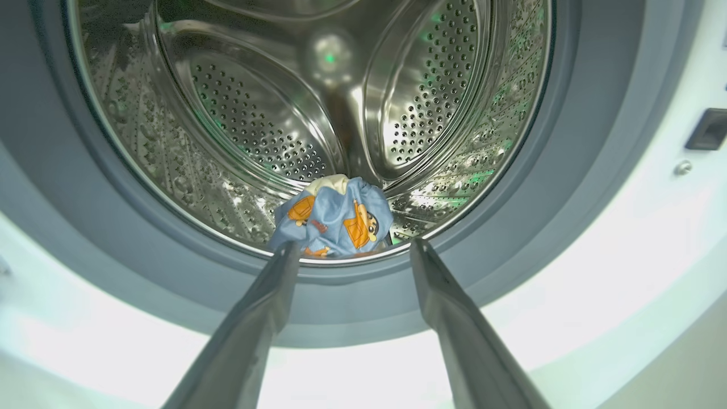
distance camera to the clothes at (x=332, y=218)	28.8 centimeters
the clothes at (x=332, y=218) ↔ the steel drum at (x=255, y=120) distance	21.5 centimeters
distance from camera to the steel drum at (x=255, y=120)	40.3 centimeters
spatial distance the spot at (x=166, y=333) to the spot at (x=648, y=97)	29.2 centimeters
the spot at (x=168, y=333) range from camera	17.8 centimeters
